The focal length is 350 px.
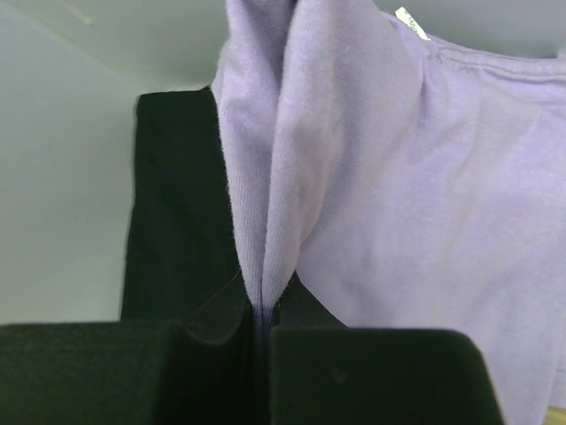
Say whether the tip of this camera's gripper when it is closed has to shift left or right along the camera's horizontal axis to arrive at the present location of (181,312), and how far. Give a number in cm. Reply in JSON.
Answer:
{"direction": "left", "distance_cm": 7.6}

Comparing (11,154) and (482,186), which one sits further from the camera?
(11,154)

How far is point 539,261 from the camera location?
0.650ft

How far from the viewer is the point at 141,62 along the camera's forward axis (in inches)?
11.94

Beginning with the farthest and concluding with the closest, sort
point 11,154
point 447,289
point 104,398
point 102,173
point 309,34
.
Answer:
1. point 102,173
2. point 11,154
3. point 447,289
4. point 309,34
5. point 104,398

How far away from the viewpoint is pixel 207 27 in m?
0.236

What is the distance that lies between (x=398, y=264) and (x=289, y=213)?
0.122m

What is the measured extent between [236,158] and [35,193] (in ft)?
0.834

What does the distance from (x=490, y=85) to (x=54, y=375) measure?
0.820 ft

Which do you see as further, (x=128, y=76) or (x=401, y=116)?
(x=128, y=76)

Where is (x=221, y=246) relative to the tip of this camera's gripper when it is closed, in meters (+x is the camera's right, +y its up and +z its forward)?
(-0.042, -0.005, 0.110)

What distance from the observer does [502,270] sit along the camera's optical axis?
201 mm

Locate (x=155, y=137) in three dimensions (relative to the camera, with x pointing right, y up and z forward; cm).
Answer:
(-11.6, 7.1, 30.7)

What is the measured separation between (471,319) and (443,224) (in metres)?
0.057

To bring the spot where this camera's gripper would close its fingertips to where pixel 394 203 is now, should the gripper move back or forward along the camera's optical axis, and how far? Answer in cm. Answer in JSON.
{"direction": "forward", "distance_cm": 5.0}

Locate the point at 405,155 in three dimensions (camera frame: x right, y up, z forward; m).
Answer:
(0.070, 0.036, 0.202)

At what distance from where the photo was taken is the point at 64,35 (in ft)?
0.906

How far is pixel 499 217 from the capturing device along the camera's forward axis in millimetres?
204

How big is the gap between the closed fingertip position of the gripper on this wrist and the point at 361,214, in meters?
0.063

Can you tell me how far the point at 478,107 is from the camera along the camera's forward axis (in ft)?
0.681

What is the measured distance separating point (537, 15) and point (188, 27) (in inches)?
8.20

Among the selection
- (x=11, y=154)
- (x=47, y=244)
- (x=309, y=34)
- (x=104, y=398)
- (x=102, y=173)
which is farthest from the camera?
(x=102, y=173)

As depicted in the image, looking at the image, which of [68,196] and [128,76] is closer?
[68,196]

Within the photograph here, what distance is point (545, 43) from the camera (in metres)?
0.188

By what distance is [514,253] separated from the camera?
20.1 centimetres

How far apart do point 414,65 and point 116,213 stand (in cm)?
28.9

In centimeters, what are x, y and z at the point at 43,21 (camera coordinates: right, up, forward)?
(-18.5, 15.0, 26.2)
